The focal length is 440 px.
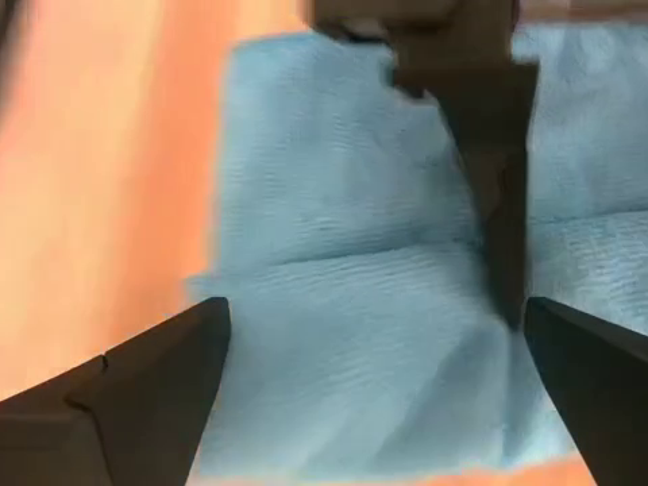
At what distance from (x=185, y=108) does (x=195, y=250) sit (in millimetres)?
59

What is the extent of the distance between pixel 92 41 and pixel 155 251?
10.6 centimetres

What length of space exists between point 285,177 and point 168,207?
0.044 meters

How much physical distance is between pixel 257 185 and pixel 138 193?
4.5 cm

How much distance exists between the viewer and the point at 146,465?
71mm

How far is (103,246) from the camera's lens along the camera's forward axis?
160mm

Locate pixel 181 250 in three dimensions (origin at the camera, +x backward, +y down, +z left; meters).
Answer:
(-0.155, 0.003, 0.049)

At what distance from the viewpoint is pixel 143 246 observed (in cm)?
15.8

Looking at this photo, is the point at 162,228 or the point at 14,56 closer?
the point at 162,228

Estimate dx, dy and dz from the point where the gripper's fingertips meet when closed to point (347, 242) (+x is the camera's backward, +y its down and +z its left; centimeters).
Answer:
(-3.0, -1.9, 1.0)

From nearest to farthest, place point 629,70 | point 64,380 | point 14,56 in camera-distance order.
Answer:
1. point 64,380
2. point 629,70
3. point 14,56

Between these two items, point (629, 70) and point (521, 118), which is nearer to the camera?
point (521, 118)

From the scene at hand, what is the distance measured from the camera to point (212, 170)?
0.164 m

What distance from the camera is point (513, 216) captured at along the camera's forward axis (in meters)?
0.126

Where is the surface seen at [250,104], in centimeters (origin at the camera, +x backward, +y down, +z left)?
(-17.0, -5.3, 2.8)

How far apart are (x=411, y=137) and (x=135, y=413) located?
0.119 m

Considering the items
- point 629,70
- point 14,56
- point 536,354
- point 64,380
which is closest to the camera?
point 64,380

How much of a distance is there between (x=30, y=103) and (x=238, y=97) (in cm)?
8.9

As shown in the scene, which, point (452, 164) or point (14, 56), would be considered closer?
point (452, 164)

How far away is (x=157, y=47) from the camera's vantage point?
18.7cm

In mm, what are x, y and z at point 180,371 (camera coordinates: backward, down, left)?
(-80, 23, 26)

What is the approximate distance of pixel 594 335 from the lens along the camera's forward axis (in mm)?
81

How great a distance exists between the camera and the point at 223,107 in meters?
0.172

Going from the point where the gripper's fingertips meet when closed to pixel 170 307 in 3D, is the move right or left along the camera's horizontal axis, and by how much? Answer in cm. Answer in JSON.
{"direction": "left", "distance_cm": 6.8}

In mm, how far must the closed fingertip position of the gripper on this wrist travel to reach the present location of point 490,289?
37

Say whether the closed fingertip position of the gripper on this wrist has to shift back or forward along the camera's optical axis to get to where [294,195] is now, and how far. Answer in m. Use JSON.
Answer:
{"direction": "forward", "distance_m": 0.042}

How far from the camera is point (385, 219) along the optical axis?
139 millimetres
